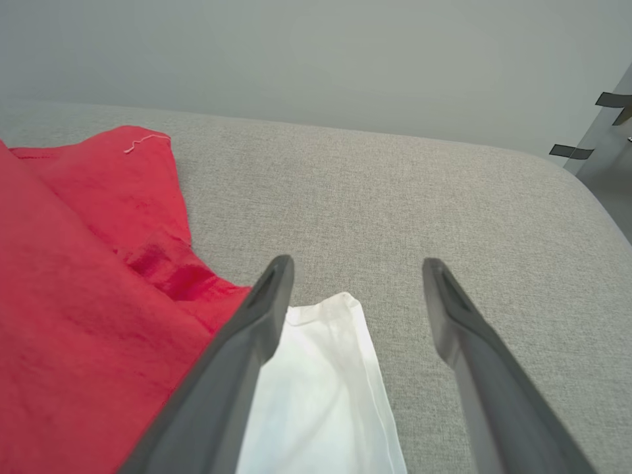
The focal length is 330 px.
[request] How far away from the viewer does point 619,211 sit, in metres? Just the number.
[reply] 0.886
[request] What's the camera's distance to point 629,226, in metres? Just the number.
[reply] 0.839
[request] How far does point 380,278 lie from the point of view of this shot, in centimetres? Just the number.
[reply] 22.0
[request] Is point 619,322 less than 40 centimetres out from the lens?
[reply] Yes
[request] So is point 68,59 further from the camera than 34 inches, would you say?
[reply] No
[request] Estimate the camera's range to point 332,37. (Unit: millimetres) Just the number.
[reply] 461
